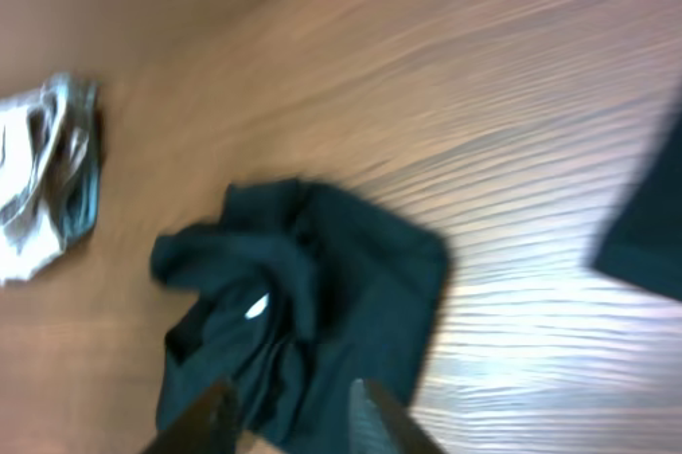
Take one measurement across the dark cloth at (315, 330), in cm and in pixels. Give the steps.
Actual size ≈ 23.7 cm
Edge pixels: (155, 276), (419, 366)
Size in pixels = √((419 − 155)² + (366 − 276)²) = 279 px
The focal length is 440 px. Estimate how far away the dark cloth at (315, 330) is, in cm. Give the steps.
Depth = focal length × actual size / size in pixels = 440 × 23.7 / 279 = 37.4 cm
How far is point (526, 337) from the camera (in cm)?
30.1
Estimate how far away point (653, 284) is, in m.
0.263
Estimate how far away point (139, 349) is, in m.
0.525
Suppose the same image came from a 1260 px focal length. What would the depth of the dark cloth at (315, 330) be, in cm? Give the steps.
Depth = focal length × actual size / size in pixels = 1260 × 23.7 / 279 = 107.0 cm
